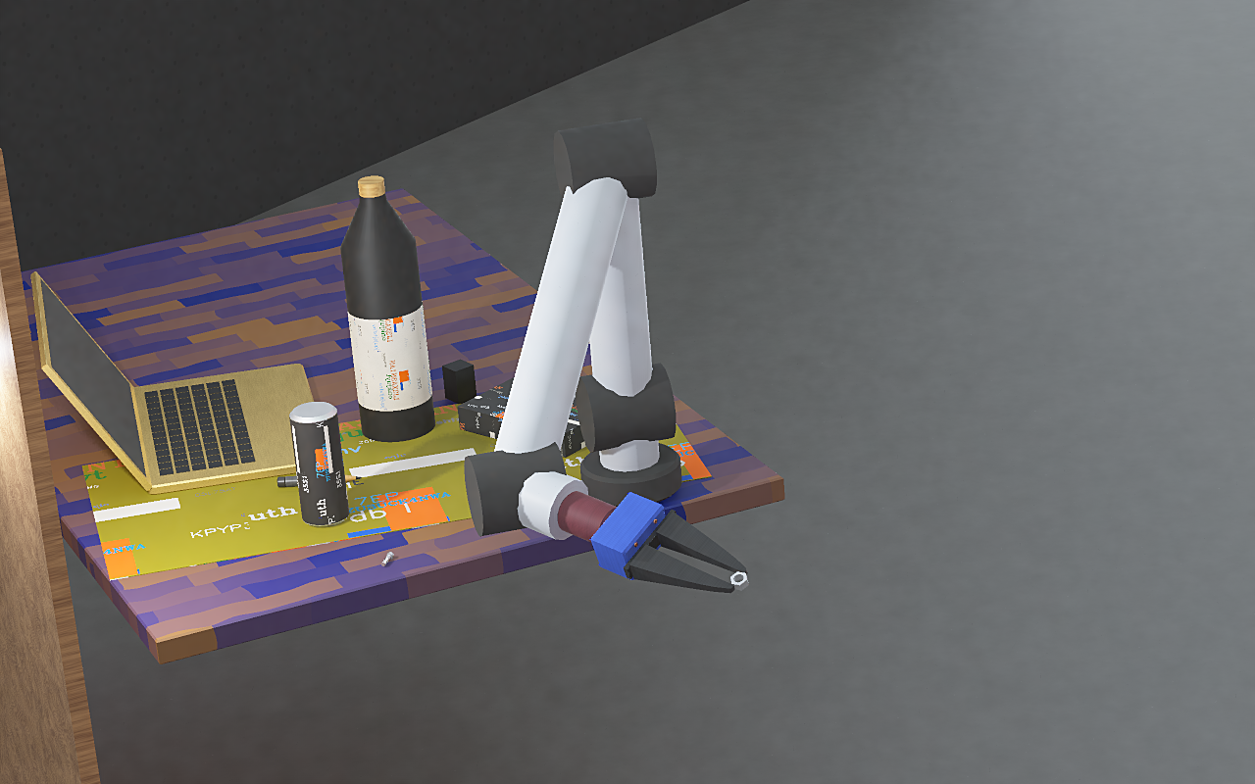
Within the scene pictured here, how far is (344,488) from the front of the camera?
3.87 m

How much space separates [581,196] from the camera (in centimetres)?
370.8

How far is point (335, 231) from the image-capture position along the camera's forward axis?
477.4 cm

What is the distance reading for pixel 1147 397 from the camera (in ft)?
18.92

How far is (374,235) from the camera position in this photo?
3990 mm

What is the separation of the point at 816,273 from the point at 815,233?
21.4cm

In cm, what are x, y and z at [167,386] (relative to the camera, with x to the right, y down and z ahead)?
(-56.6, -0.7, 426.2)

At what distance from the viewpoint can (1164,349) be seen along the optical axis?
5.95 m

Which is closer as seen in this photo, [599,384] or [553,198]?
[599,384]

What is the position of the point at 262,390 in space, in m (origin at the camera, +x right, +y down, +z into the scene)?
(-0.445, -0.002, 4.226)

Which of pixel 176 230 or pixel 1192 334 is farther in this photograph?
pixel 176 230

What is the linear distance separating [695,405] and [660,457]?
199.9 cm

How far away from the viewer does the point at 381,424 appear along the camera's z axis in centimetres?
407.1

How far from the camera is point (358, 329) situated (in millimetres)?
4036

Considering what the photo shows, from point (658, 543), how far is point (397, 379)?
2.031 feet

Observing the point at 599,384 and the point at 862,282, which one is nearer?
the point at 599,384

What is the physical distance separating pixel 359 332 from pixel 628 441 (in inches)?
15.25
